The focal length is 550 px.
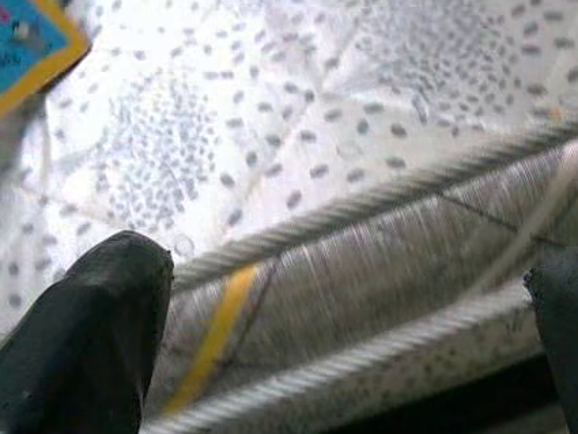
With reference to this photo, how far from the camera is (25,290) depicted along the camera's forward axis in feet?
0.770

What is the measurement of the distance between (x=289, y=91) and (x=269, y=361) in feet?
0.412

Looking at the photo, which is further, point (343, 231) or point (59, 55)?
point (59, 55)

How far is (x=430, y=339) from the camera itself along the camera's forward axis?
0.274 meters

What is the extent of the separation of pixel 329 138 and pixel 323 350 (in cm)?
9.8

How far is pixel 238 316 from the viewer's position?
0.236 meters

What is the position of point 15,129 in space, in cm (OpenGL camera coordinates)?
(-14.0, 4.4, -29.1)

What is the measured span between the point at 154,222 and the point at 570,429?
188 millimetres

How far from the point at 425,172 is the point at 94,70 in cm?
18.9

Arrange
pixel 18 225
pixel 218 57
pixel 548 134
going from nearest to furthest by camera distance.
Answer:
pixel 548 134
pixel 18 225
pixel 218 57

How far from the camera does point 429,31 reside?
0.257 meters

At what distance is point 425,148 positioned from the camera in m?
0.225

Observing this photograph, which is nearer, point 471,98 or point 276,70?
point 471,98

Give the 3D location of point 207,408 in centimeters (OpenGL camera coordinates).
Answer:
(-4.0, -9.4, -27.0)

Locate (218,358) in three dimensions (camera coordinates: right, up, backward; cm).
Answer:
(-3.2, -6.3, -24.7)

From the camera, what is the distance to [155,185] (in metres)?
0.252

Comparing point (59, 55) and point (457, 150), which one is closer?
point (457, 150)

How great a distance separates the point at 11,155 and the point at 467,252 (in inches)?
8.81

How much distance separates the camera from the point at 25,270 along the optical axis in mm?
240

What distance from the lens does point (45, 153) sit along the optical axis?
0.908ft

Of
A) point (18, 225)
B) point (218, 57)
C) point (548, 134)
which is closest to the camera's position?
point (548, 134)

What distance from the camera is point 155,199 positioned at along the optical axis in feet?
0.810

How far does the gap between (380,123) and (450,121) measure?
0.096 feet
